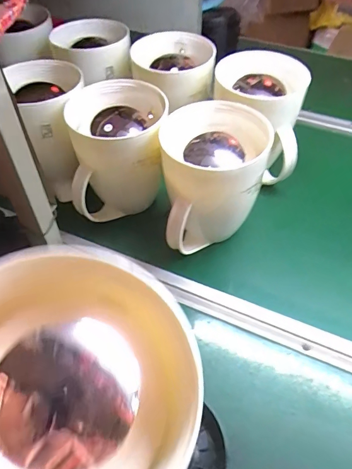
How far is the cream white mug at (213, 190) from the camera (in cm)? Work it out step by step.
Opposite edges: (201, 101), (201, 249)
Actual size ≈ 21.2 cm
Apparent size = 249 − 101 = 148 px
Focal length ≈ 370 px
Distance = focal length × actual size / apparent size = 370 × 21.2 / 148 = 53.0 cm
